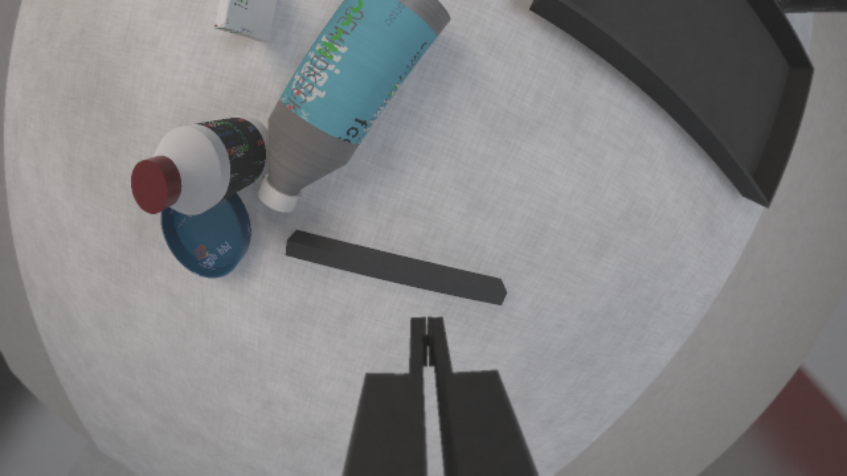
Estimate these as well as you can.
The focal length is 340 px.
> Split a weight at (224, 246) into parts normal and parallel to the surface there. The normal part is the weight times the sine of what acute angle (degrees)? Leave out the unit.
90
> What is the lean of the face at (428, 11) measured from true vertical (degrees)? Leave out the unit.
50
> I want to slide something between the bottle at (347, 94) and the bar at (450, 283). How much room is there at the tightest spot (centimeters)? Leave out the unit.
3.0
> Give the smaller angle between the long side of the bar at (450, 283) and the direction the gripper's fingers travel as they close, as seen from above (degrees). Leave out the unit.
16
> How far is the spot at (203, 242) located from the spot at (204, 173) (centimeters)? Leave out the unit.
14.5
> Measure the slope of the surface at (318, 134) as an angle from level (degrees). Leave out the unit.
18
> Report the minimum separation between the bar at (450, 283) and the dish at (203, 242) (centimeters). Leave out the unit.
4.2
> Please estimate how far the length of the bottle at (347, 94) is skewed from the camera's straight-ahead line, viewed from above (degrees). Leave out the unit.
38
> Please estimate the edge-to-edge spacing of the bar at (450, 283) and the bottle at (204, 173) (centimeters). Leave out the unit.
5.3
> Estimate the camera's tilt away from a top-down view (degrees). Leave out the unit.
23
